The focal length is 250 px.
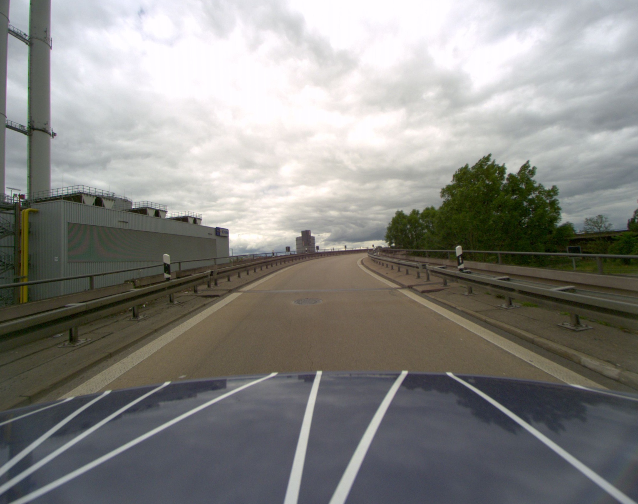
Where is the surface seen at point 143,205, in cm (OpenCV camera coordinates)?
(-3041, -817, 4402)

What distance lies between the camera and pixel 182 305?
7.08m

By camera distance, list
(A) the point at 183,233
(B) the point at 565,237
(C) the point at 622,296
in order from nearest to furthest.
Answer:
(C) the point at 622,296 < (B) the point at 565,237 < (A) the point at 183,233

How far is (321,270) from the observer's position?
1791cm

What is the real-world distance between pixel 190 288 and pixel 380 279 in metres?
8.45

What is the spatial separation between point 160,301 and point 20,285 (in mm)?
40963

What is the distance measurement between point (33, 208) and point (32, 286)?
9755 mm

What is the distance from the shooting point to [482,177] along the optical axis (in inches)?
477

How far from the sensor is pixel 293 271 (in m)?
17.0

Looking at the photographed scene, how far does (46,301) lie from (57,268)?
4.38 metres

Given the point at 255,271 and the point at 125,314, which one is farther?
the point at 255,271

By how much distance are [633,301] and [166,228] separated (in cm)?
5390

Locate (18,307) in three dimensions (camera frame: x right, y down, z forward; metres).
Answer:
(-35.70, 6.63, 30.49)

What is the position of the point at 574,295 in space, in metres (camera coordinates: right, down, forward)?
(4.90, 0.83, 4.84)

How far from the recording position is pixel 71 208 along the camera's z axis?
105 feet

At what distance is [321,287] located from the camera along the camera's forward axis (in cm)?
1033

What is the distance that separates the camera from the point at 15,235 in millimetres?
30953

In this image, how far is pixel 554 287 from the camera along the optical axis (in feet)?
16.8

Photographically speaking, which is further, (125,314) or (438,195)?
(438,195)

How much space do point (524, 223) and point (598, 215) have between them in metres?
71.9

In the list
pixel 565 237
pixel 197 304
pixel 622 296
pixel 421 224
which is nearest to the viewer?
pixel 622 296

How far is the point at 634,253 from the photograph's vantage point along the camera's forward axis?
48.2 m

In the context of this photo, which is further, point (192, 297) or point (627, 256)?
point (627, 256)
